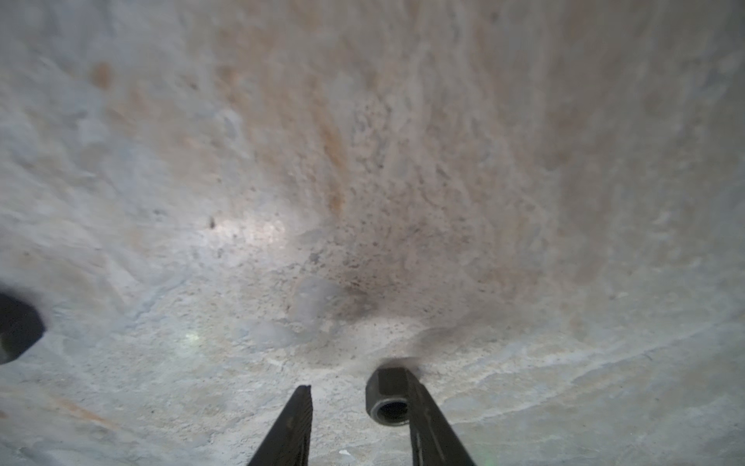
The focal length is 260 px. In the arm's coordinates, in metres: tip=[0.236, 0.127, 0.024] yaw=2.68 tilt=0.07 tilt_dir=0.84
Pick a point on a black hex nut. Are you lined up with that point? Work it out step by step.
Black hex nut: at (389, 397)
Spot straight below the gripper: (356, 366)
Error right in the image ~ 0.013 m
Error up in the image ~ -0.003 m
Image right, in the arm's axes = (cos(yaw), sin(yaw)) = (cos(2.68), sin(2.68)) = (-0.895, 0.445)
Image up, in the arm's axes = (-sin(yaw), cos(yaw)) = (-0.445, -0.895)
Move = error right * image right + error up * image up = 0.013 * (-0.895, 0.445) + (-0.003) * (-0.445, -0.895) = (-0.010, 0.008) m
Target = tip + move = (0.236, 0.127) + (-0.010, 0.008) = (0.226, 0.135) m
Distance to move = sqrt((-0.010)**2 + 0.008**2) = 0.013 m
Lined up (within 0.02 m)? 0.013 < 0.02, so yes
